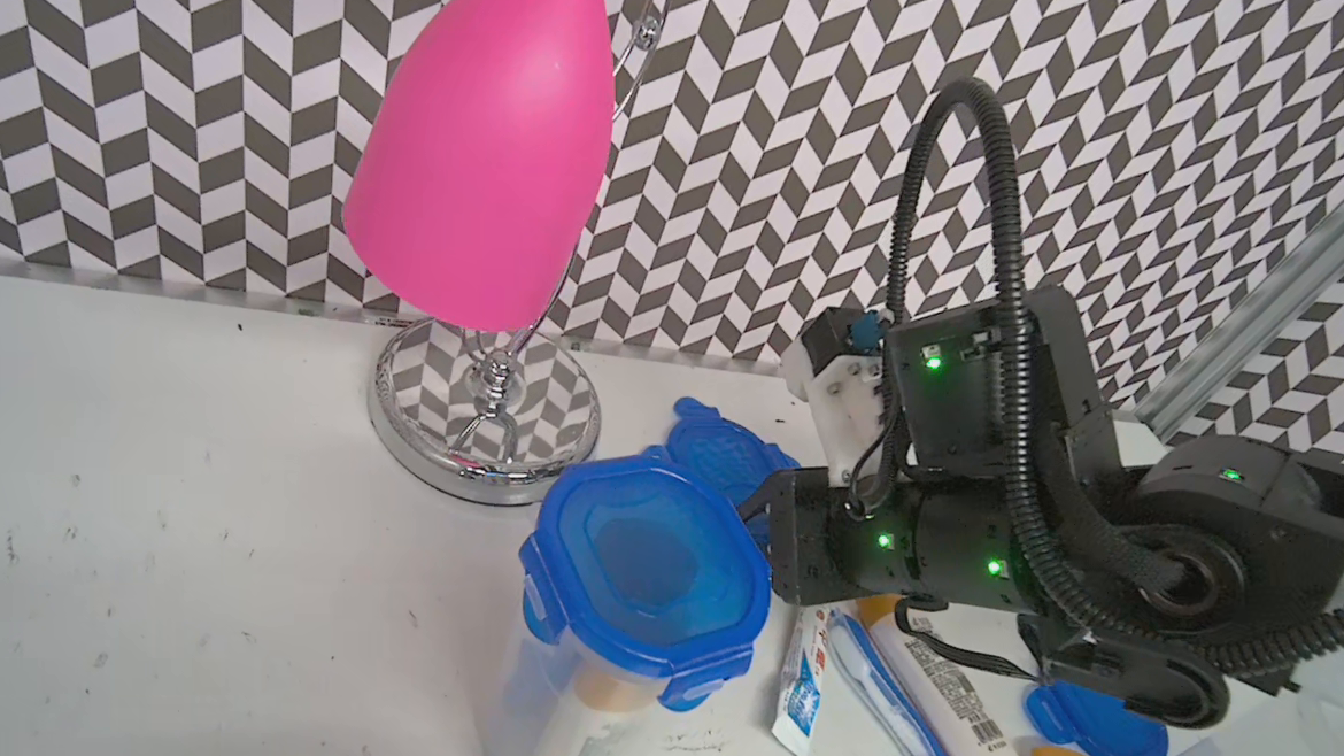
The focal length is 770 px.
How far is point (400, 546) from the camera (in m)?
0.416
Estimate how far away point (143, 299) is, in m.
0.471
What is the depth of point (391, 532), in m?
0.420
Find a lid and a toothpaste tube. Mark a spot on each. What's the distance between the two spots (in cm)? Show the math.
Lid: pixel (641, 556), depth ≈ 27.0 cm
Toothpaste tube: pixel (809, 657), depth ≈ 44.6 cm
Offset across the image ≈ 13.4 cm
Depth offset = 44.6 - 27.0 = 17.6 cm
Total distance = sqrt(offset across the image^2 + depth offset^2) = sqrt(13.4^2 + 17.6^2) = 22.1 cm
